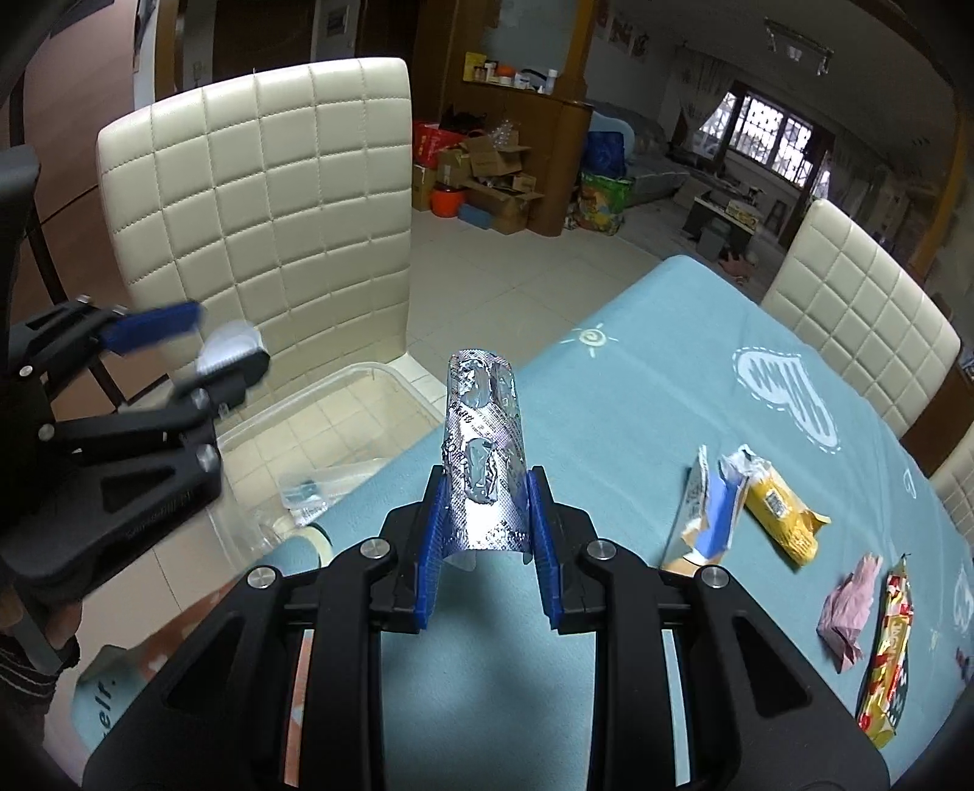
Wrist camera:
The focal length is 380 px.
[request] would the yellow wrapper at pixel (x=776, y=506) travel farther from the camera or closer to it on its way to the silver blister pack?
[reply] closer
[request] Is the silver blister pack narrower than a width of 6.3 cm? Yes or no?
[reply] yes
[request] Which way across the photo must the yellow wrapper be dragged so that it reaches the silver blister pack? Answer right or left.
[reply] left
